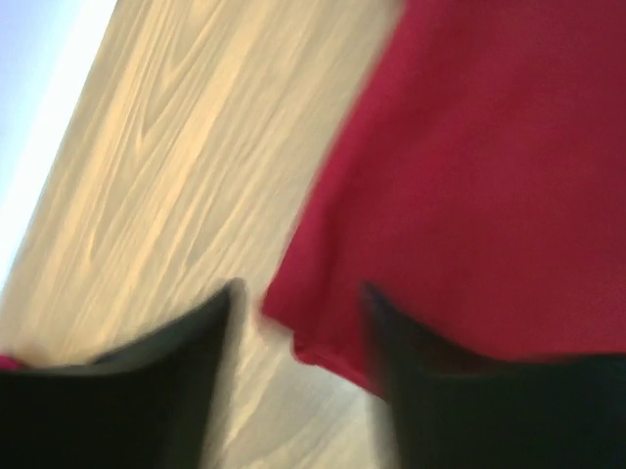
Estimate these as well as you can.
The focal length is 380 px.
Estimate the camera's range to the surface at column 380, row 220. 163mm.
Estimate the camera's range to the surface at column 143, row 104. 235mm.
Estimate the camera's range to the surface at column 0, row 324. 319mm.
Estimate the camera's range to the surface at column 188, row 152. 223mm.
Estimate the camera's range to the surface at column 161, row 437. 69mm.
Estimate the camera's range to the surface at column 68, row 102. 266mm.
